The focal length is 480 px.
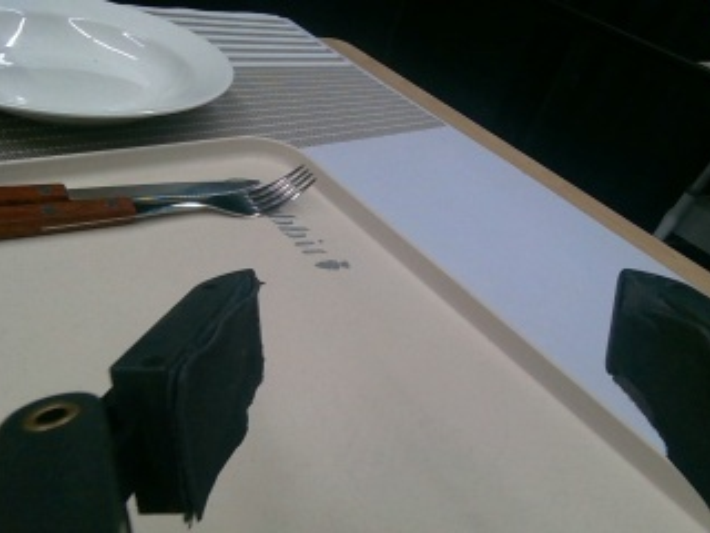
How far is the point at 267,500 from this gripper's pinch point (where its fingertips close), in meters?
0.106

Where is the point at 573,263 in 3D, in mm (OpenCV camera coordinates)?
(165, -3, 352)

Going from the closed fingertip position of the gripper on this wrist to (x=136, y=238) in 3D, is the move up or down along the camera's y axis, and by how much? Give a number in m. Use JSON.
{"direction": "up", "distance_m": 0.021}

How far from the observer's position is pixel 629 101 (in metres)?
1.460

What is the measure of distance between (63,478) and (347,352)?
0.181 m

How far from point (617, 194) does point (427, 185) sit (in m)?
1.505

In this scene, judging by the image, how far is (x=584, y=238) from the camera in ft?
1.271

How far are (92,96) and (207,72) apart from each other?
80 mm

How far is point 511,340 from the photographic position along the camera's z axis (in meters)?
0.254

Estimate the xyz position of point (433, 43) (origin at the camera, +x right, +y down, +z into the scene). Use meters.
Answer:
(0.270, -0.760, 1.622)

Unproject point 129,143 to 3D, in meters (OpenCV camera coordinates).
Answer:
(-0.145, -0.080, 0.323)

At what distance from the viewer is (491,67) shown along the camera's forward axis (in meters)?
1.577

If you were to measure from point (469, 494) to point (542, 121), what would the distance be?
5.352 ft

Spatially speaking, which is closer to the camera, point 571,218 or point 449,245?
point 449,245

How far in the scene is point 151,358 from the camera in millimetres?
66

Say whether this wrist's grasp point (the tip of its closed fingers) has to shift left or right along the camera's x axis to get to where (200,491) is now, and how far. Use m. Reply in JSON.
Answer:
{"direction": "left", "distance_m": 0.039}

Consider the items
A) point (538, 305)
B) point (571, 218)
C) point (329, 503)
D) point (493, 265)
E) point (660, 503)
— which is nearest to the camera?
point (329, 503)

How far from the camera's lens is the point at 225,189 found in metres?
0.301

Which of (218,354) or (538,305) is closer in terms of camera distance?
(218,354)

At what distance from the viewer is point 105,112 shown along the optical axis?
283mm

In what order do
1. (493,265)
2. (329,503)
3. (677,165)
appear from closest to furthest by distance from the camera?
(329,503) < (493,265) < (677,165)

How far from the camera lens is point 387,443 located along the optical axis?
199 mm

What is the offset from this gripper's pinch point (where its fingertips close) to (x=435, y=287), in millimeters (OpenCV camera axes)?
(30, 6, 169)

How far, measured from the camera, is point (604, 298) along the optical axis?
327mm

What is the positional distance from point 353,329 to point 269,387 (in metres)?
0.055

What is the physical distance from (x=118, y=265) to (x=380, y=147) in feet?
0.819

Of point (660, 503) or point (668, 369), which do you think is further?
point (660, 503)
